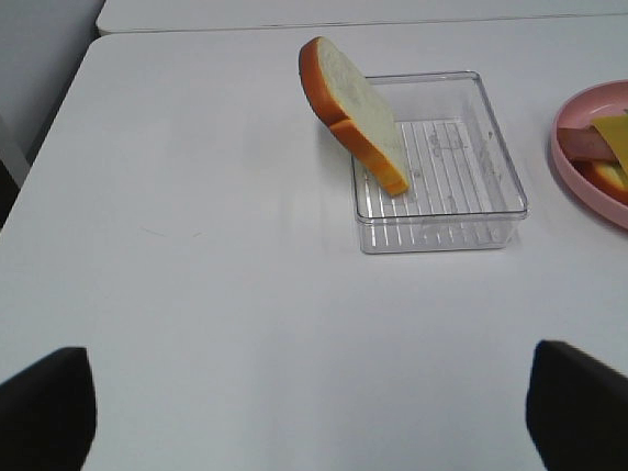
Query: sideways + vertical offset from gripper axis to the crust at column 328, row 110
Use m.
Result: right 0.019 metres / up 0.017 metres
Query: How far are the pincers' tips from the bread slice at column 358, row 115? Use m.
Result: approx. 0.358 metres
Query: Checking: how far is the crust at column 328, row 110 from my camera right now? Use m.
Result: approx. 0.425 metres
